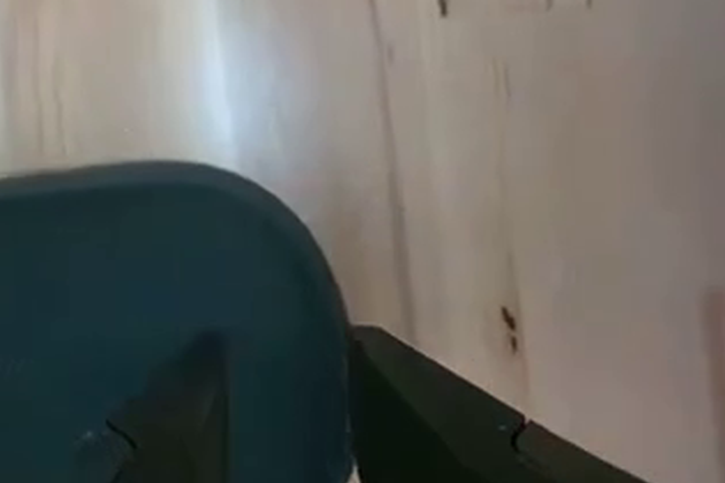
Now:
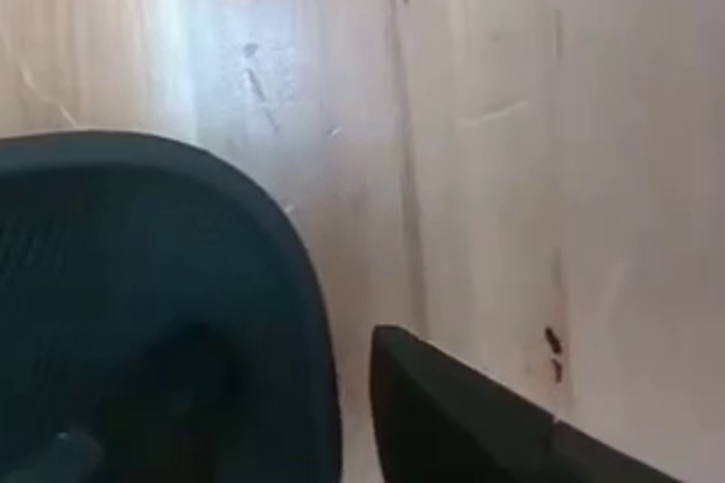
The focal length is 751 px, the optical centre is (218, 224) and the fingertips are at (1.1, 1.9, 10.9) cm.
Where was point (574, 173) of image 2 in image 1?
[521, 190]
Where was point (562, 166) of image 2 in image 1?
[512, 185]
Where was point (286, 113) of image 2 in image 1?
[301, 140]
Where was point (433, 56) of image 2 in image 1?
[412, 99]
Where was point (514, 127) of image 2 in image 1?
[475, 154]
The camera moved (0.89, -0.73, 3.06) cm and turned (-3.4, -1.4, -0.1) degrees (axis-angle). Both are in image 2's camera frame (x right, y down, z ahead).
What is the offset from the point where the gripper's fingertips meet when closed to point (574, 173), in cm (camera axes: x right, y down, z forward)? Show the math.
Match in image 1: (521, 190)
Lens distortion: small
Corrected for the turn = (521, 190) rotated by (3.4, 1.4, 0.1) degrees = (544, 145)
Shift in x = 544 - 574 = -30 px
Pixels from centre = 544 - 218 = 326 px
Depth = (focal length * move right - pixels from centre * move ahead) / shift = (751 * 0.89 - 326 * 3.06) / (-30) = (668.39 - 997.56) / (-30) = -329.17 / (-30) = 11.0 cm
Right of the camera = (x - centre x) * depth / focal length = (574 - 218) * 11.0 / 751 = 5.2 cm
Down from the camera = (y - centre y) * depth / focal length = (173 - 224) * 11.0 / 751 = -0.7 cm
From the fingertips = (right, down, depth) - fingertips = (5.2, -0.7, 11.0) - (1.1, 1.9, 10.9) = (4.1, -2.6, 0.1) cm
Would the fingertips close on that exact spot? no
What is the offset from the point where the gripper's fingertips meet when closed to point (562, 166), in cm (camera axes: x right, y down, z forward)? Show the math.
Match in image 1: (512, 185)
Lens distortion: small
Corrected for the turn = (512, 185) rotated by (3.4, 1.4, 0.1) degrees = (535, 140)
Shift in x = 535 - 562 = -27 px
Pixels from centre = 535 - 218 = 317 px
Depth = (focal length * move right - pixels from centre * move ahead) / shift = (751 * 0.89 - 317 * 3.06) / (-27) = (668.39 - 970.02) / (-27) = -301.63 / (-27) = 11.2 cm
Right of the camera = (x - centre x) * depth / focal length = (562 - 218) * 11.2 / 751 = 5.1 cm
Down from the camera = (y - centre y) * depth / focal length = (166 - 224) * 11.2 / 751 = -0.9 cm
From the fingertips = (right, down, depth) - fingertips = (5.1, -0.9, 11.2) - (1.1, 1.9, 10.9) = (4.0, -2.8, 0.3) cm
Would the fingertips close on that exact spot? no
